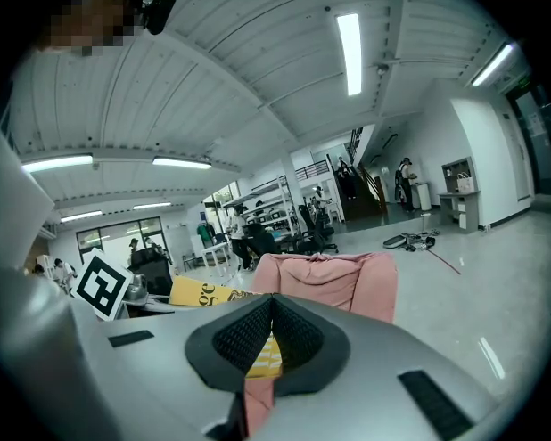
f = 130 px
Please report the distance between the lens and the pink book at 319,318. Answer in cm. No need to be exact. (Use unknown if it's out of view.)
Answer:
unknown
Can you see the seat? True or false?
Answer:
True.
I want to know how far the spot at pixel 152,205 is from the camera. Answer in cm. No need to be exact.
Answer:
318 cm.
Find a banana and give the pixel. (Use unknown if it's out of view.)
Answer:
unknown
